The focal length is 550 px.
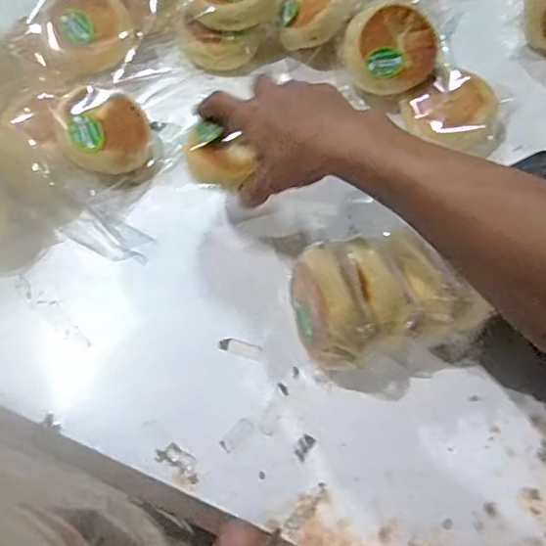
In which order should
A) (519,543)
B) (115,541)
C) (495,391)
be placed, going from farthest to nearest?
1. (495,391)
2. (519,543)
3. (115,541)

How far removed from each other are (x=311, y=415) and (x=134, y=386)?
155 mm

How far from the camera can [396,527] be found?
1.423ft

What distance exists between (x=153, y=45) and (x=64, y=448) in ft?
1.346

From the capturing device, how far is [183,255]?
0.527 meters

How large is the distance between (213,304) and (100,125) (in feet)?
0.680

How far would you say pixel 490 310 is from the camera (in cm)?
48.1

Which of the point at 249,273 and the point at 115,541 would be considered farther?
the point at 249,273

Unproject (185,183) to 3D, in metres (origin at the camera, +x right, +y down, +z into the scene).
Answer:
(-0.087, -0.089, 0.553)

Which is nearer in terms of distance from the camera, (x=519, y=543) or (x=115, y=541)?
(x=115, y=541)

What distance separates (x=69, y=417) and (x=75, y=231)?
0.176 m

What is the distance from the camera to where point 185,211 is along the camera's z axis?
54.3 cm

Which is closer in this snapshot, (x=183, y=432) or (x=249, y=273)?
(x=183, y=432)

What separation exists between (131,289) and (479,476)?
34.1 cm

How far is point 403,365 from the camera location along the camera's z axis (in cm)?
47.9

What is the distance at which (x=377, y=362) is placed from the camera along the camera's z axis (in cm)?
48.0

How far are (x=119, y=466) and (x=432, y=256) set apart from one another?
0.321m

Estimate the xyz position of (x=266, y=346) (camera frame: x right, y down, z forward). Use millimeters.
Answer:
(-6, 65, 489)

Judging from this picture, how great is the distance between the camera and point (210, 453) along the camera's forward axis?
454 mm

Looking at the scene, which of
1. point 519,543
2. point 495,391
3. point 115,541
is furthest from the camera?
point 495,391

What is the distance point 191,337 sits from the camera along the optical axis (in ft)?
1.626

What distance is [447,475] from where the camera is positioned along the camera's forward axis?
450 mm

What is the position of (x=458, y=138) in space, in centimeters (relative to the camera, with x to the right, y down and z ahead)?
(18.9, -13.7, 56.4)
